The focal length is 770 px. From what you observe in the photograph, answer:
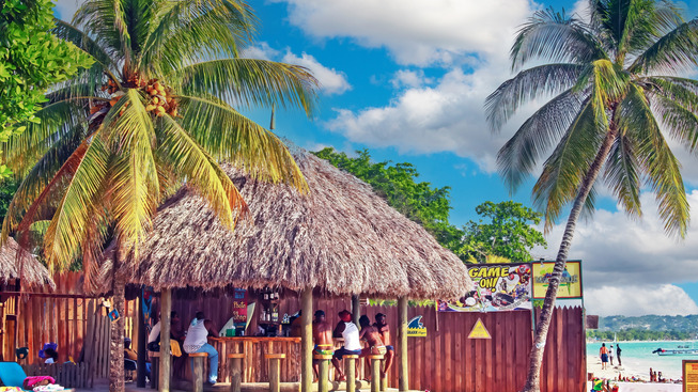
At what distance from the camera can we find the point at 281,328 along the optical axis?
1476cm

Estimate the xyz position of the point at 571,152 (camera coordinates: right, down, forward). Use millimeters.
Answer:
(4696, -926, 16165)

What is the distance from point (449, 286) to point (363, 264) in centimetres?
243

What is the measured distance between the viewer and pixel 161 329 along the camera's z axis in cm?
1321

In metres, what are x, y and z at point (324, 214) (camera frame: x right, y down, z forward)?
(-0.42, 0.31, 13.29)

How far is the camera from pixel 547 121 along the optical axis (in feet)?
55.9

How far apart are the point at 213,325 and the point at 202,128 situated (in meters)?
3.54

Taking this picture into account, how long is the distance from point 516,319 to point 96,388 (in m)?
9.26

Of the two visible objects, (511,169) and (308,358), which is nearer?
(308,358)

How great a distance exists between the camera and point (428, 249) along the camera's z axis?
48.4ft

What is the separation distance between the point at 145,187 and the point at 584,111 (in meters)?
9.19

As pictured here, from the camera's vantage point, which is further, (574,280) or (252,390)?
(574,280)

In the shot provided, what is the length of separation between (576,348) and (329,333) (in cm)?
602

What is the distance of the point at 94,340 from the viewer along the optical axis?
18.2 meters

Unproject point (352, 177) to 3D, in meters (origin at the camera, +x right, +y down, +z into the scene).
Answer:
(0.07, -0.39, 16.42)

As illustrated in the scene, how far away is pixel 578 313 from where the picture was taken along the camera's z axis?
16075mm

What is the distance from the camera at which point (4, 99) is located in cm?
850

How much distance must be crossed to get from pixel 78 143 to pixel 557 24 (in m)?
10.2

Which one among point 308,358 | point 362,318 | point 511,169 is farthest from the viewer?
point 511,169

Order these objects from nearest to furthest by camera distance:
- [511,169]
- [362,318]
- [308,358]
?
[308,358]
[362,318]
[511,169]

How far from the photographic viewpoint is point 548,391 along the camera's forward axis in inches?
636

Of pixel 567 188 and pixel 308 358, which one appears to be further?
pixel 567 188

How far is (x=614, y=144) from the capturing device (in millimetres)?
17535
